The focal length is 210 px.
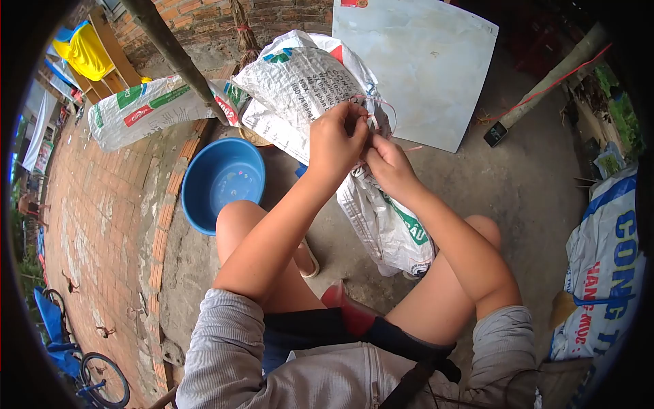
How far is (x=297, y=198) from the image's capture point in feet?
0.871

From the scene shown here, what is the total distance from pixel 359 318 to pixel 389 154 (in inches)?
15.65

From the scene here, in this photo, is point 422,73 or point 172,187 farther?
point 172,187

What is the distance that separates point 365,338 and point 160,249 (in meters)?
0.968

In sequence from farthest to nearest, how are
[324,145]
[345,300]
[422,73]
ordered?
1. [422,73]
2. [345,300]
3. [324,145]

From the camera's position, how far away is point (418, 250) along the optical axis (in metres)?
0.385

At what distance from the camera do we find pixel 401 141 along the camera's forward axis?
2.847 ft

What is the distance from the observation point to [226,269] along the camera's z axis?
0.263 meters

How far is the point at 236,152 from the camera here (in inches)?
33.98

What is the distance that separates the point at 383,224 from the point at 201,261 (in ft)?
2.683

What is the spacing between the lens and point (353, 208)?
423 millimetres

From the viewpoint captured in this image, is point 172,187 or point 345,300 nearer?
point 345,300

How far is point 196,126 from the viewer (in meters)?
0.878

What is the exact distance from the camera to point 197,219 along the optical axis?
84.0 centimetres

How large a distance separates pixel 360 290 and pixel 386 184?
0.632 meters

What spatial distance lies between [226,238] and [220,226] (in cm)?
2.6

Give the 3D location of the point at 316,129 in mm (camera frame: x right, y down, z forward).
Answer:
(-20, -94, 255)

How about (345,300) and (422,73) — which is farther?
(422,73)

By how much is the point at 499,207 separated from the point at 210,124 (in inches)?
59.50

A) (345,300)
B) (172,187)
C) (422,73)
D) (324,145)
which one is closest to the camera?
(324,145)

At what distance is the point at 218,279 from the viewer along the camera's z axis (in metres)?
0.264

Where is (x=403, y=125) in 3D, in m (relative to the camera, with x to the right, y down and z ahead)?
(0.306, -0.329, 0.811)

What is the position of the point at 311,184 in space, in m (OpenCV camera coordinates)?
(-0.025, -0.024, 0.264)
